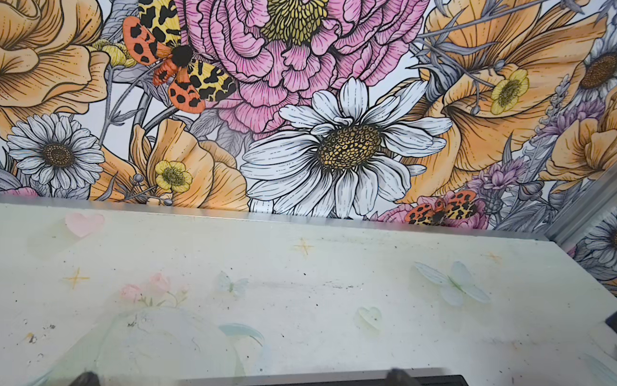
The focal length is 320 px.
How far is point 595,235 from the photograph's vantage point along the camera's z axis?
80.8 cm

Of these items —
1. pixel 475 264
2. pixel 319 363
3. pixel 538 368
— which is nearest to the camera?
pixel 319 363

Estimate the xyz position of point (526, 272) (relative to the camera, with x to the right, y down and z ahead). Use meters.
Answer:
(0.387, 0.138, 0.676)

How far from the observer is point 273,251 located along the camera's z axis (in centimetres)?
49.6

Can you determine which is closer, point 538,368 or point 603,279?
point 538,368

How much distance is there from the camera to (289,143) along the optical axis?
0.52 m

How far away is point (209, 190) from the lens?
0.53m

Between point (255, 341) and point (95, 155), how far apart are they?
1.127 ft

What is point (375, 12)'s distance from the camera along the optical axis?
450 millimetres

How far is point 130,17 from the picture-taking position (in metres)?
0.36

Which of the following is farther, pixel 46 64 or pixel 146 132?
pixel 146 132

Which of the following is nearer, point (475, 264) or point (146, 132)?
point (146, 132)

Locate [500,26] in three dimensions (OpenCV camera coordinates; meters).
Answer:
(0.255, -0.213, 0.518)

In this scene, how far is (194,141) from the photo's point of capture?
0.47 metres

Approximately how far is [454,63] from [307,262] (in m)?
0.35

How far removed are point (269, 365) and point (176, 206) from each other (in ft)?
0.98

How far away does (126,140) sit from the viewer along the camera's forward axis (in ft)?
1.43

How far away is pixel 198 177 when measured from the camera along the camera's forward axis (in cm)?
50.6

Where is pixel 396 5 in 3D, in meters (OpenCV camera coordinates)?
(0.106, -0.223, 0.454)

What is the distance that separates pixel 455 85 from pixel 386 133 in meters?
0.11

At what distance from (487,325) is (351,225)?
0.24 meters

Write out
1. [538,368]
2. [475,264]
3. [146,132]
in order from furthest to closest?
[475,264]
[538,368]
[146,132]

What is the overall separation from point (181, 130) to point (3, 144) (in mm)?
255
